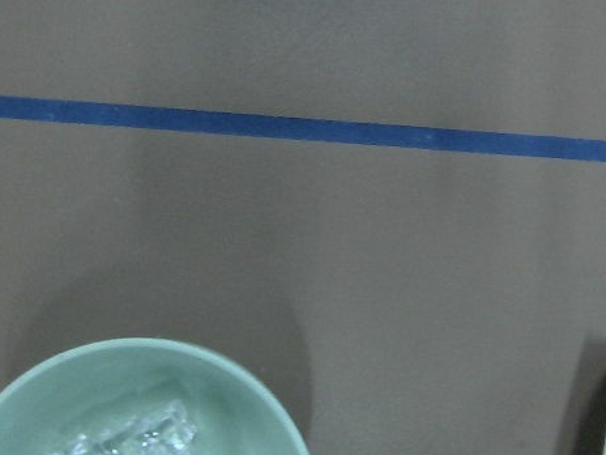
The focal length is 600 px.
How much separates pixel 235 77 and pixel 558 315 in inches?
7.30

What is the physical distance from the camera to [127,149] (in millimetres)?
276

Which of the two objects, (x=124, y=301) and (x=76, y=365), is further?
(x=124, y=301)

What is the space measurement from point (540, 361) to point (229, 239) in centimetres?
15.5

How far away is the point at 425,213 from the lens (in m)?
0.276

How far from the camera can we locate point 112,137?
276 mm

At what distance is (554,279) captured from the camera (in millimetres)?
277

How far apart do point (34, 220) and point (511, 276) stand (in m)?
0.218

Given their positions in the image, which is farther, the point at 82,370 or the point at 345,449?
the point at 345,449

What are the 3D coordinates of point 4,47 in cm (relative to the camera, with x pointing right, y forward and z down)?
(-13.3, 27.4, -8.0)

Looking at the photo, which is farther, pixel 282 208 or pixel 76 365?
pixel 282 208

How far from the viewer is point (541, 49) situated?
0.892 feet

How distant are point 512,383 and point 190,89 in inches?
7.91

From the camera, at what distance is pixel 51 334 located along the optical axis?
0.280 metres

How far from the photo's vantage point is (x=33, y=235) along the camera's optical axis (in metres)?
0.278

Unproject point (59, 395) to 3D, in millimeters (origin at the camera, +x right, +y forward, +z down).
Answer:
(-102, 263, 70)

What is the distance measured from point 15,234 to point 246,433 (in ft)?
0.446

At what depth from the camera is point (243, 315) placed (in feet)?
0.916

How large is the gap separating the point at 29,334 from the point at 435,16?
0.766ft

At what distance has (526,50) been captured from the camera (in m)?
0.272

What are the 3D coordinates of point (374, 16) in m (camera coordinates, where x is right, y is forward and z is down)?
(0.033, 0.272, -0.097)
